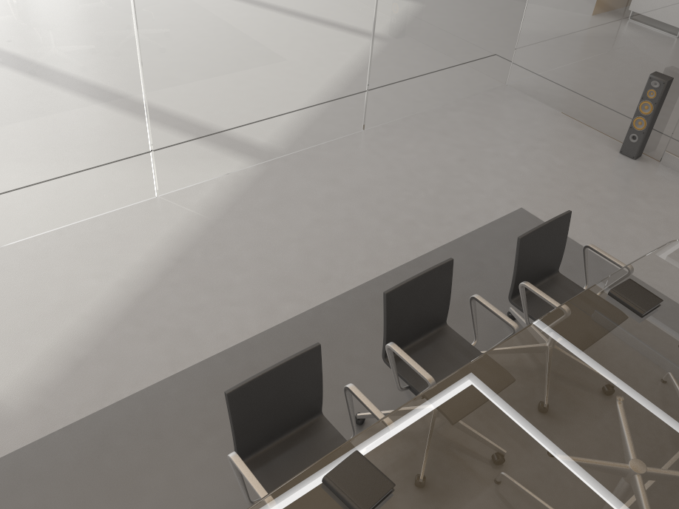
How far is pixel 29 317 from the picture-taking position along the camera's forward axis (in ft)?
11.9

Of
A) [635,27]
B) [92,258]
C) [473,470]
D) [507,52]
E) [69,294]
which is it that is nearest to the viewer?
[473,470]

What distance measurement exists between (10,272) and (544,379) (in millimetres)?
3079

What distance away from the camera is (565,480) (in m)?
2.22

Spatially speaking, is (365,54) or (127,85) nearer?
(127,85)

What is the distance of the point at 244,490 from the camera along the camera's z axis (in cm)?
238

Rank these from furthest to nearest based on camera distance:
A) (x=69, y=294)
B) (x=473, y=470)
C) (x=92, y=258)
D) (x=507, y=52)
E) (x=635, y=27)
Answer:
(x=507, y=52)
(x=635, y=27)
(x=92, y=258)
(x=69, y=294)
(x=473, y=470)

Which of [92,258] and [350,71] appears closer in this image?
[92,258]

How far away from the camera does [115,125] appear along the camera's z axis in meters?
4.12

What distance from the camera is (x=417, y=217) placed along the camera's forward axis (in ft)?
15.2

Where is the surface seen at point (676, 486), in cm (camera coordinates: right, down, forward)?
(116, 80, 224)

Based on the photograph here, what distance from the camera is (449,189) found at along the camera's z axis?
4962 mm

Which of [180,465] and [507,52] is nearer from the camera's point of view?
[180,465]

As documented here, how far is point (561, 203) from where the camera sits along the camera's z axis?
16.1ft

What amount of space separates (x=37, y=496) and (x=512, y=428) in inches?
79.4

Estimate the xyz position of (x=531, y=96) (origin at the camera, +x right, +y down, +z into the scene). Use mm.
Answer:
(1854, -1524, 6338)

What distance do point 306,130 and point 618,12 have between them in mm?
2744

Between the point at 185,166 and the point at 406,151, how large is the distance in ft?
5.91

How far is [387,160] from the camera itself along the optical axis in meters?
5.23

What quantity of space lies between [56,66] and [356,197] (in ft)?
6.95

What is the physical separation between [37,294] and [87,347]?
55 cm

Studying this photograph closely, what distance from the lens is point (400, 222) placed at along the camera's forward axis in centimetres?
458

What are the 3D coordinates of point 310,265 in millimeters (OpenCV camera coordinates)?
(-184, 68, 4147)
